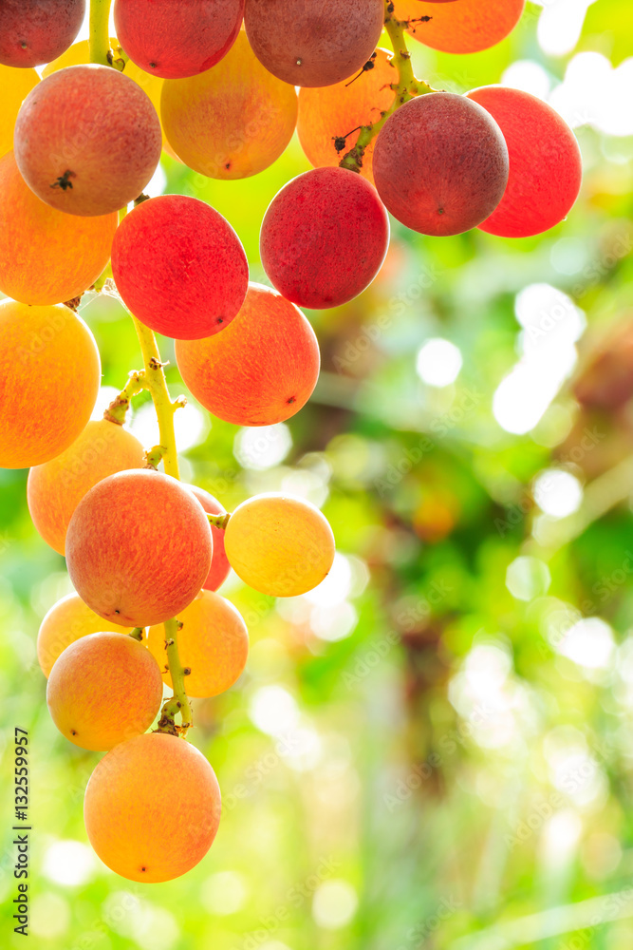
the red grape at [86, 141] grasp width = 22 mm
width (the ripe grape at [138, 548]) = 24 mm
the yellow grape at [152, 807] width across = 23 mm
the ripe grape at [138, 548] depth from viewpoint = 188 mm
